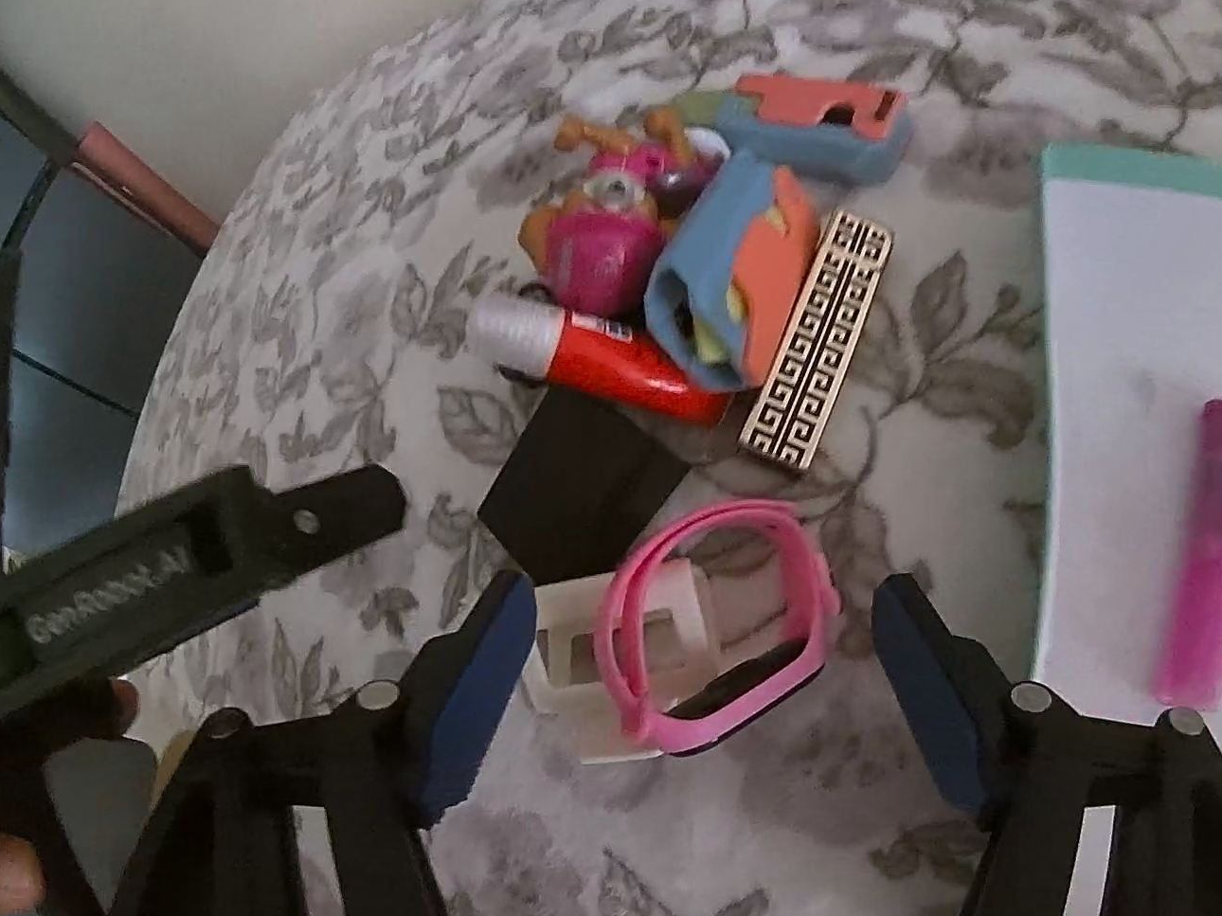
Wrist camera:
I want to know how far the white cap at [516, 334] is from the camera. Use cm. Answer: 14
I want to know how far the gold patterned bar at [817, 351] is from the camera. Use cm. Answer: 15
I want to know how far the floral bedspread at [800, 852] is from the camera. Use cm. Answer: 12
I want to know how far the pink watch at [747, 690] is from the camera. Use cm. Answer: 12
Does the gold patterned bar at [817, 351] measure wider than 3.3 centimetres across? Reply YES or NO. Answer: NO
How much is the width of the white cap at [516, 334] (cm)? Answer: 2
